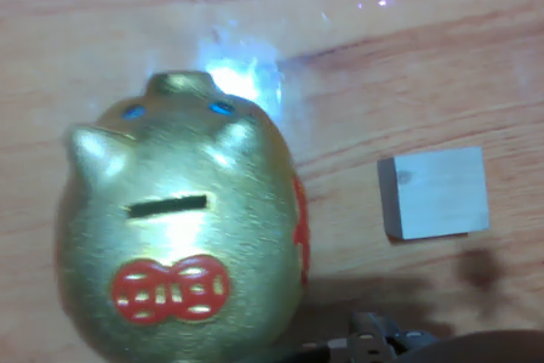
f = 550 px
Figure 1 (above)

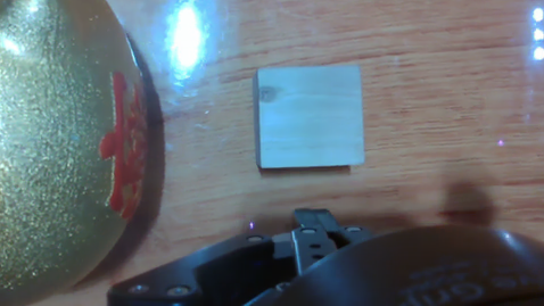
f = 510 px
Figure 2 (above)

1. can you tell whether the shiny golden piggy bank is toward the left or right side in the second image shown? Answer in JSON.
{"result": "left"}
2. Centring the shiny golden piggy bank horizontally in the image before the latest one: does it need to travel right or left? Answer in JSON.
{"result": "right"}
